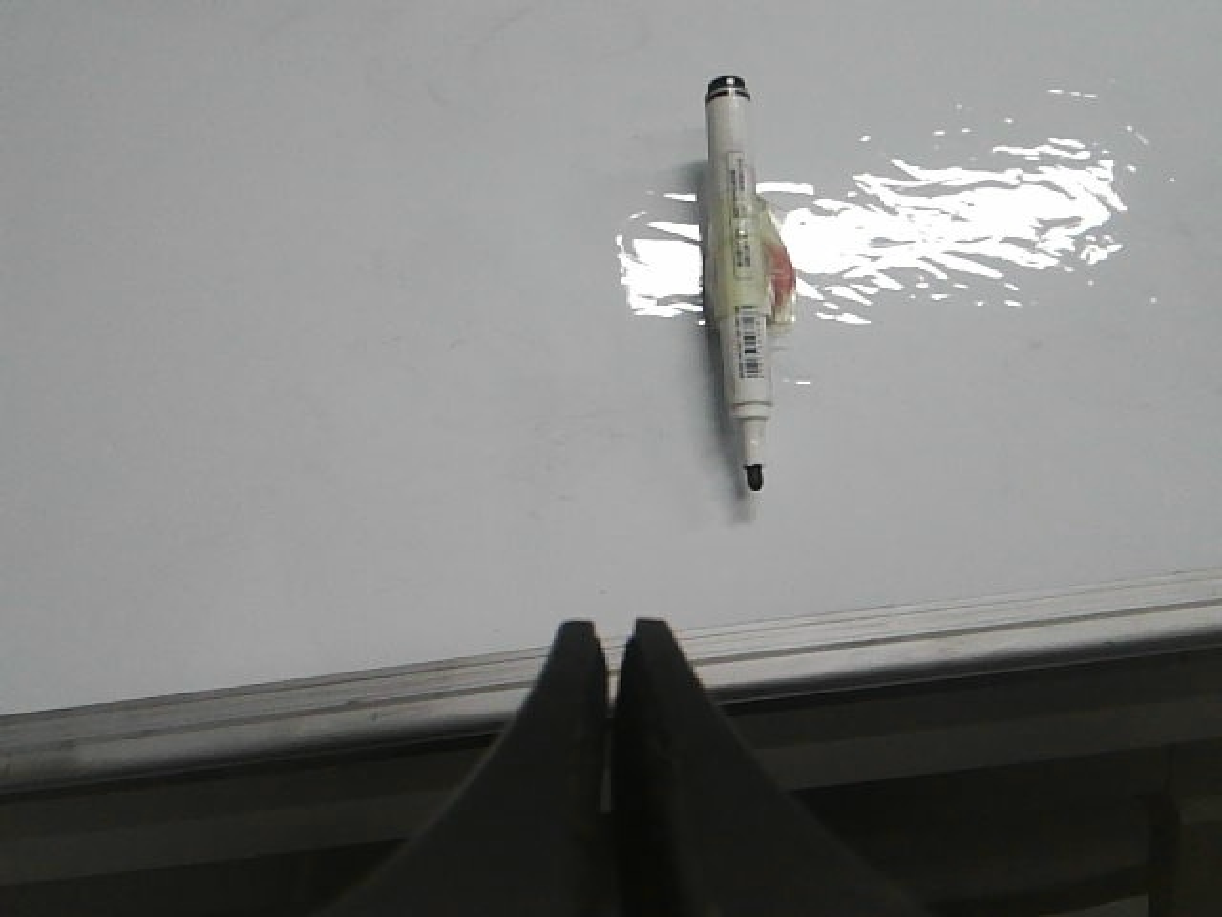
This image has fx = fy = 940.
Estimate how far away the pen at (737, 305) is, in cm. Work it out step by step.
Real size ≈ 13.0 cm
Opposite edges: (733, 77), (741, 459)
Size in the image = √((741 - 733)² + (459 - 77)²) = 382 px
Distance = focal length × real size / size in the image = 940 × 13.0 / 382 = 32.0 cm
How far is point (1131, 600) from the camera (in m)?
0.288
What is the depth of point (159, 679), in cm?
28.3
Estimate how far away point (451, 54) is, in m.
0.353
